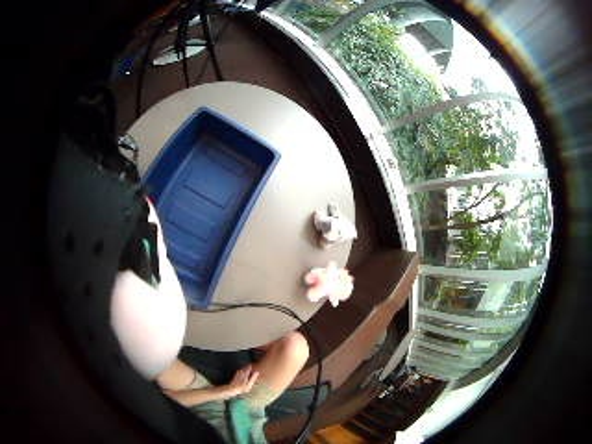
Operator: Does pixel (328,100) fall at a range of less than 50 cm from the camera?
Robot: no
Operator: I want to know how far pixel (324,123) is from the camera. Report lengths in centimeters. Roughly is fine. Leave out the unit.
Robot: 113
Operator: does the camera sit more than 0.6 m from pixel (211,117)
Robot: no
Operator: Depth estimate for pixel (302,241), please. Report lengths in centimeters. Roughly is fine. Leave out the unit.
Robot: 43
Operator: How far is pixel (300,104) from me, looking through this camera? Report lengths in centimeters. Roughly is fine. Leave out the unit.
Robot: 104
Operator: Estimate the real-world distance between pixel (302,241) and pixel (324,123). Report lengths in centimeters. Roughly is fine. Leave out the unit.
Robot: 118
